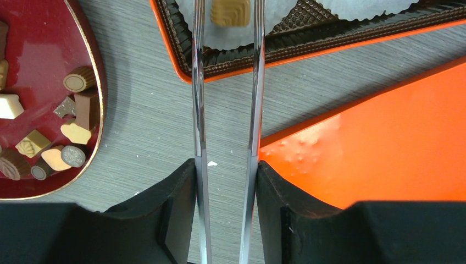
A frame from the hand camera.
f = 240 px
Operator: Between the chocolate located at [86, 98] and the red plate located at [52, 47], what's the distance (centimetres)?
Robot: 5.4
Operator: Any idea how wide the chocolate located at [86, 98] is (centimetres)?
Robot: 1.9
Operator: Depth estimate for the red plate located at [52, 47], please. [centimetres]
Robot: 20.3
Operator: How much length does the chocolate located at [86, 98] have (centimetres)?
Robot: 3.6
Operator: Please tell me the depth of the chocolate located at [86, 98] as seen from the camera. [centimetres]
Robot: 20.4
